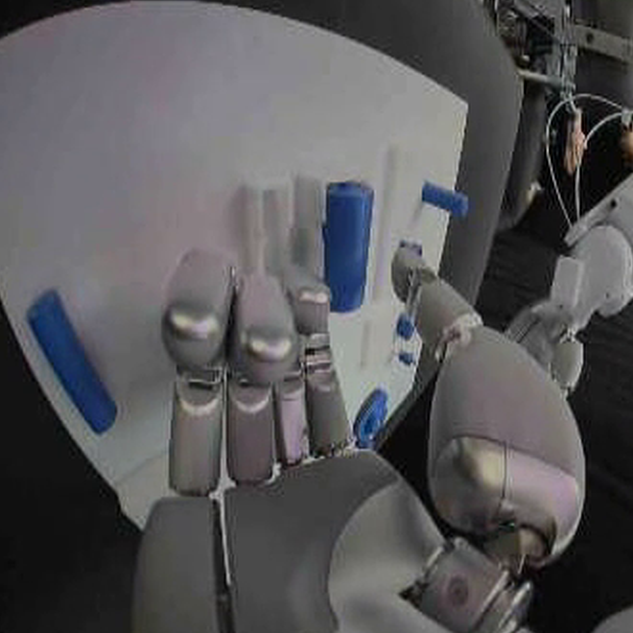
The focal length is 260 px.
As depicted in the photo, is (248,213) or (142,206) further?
(248,213)

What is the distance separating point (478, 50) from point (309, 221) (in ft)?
0.983

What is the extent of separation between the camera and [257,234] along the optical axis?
13.1cm

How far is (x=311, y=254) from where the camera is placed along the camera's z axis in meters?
0.159

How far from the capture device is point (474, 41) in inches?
7.72

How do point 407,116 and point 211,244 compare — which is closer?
point 211,244

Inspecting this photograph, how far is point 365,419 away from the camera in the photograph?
30.3 cm

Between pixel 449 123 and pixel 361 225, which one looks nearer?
pixel 361 225

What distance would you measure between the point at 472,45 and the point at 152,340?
14.77 inches

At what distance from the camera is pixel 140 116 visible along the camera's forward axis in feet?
0.247

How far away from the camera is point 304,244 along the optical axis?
15.3 centimetres

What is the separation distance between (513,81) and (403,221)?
448 mm

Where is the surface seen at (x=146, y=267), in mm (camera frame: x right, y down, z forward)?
(-74, -16, 99)

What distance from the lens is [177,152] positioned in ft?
0.296

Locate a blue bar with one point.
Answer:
(70, 359)

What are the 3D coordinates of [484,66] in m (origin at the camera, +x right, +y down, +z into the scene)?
(0.215, -0.271, 0.231)

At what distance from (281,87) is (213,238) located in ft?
0.218

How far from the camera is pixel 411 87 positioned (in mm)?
158

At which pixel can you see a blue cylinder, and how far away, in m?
(348, 242), 0.135 m
